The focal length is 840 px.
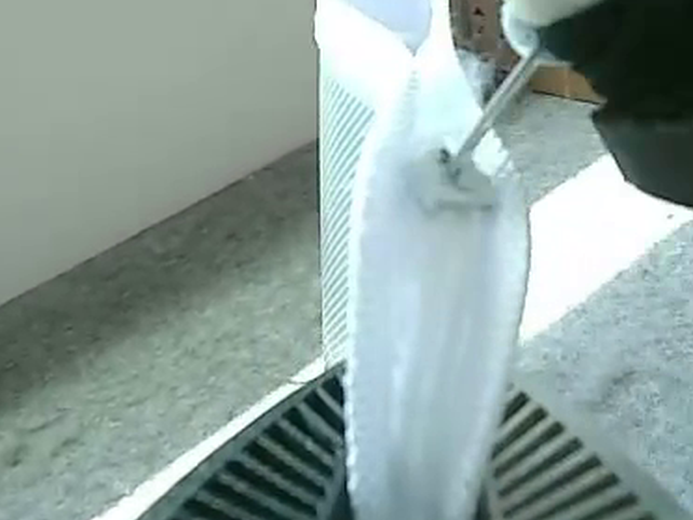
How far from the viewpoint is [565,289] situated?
0.429m

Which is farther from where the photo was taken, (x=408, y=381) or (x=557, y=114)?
(x=557, y=114)

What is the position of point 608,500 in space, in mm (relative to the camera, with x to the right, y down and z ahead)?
(30, 27, 94)

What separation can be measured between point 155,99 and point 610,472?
0.490 m

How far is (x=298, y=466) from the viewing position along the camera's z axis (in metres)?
0.106

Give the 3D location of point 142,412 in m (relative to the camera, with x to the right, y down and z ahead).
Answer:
(-0.095, 0.072, 0.415)

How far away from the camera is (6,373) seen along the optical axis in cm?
46.7

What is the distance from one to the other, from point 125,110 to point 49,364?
163 mm

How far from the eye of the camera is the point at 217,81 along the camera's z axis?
57.0 cm

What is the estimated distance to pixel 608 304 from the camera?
41.1 cm

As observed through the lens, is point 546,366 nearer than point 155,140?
Yes

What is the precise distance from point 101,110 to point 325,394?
445 millimetres

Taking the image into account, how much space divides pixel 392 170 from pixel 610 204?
1.369 ft

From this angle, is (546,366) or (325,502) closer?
(325,502)

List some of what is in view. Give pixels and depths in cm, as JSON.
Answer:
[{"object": "pouch", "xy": [420, 248], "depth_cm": 10.0}, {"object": "wall", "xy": [84, 60], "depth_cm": 50.9}]

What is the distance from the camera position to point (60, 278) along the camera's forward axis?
542mm

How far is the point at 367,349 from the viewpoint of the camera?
0.331 ft

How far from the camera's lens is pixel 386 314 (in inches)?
3.96
